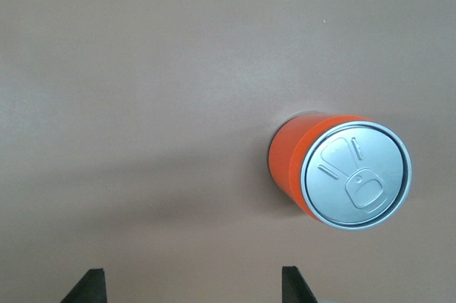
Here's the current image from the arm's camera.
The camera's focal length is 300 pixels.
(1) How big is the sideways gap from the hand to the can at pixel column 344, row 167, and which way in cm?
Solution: Right by 20.3 centimeters.
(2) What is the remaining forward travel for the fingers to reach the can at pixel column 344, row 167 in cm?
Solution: Approx. 27.4 centimeters.
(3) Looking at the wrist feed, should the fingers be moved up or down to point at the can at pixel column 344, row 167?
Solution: Up.
